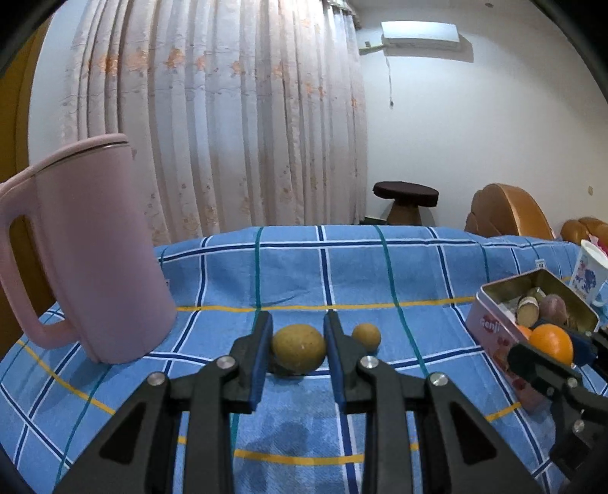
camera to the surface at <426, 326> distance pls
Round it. 0.22 m
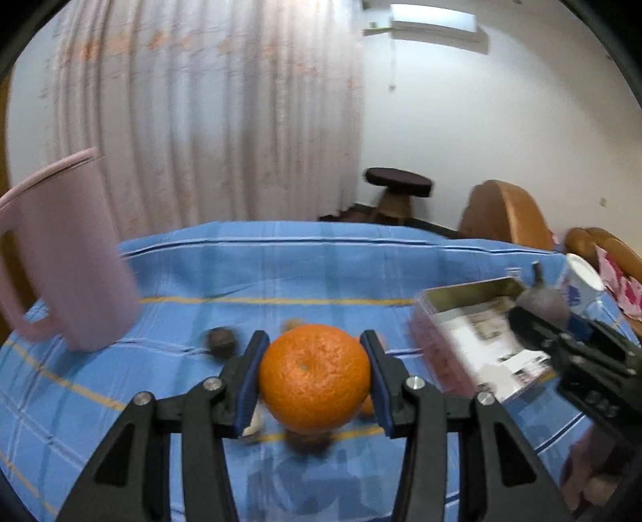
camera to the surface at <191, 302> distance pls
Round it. 0.28 m
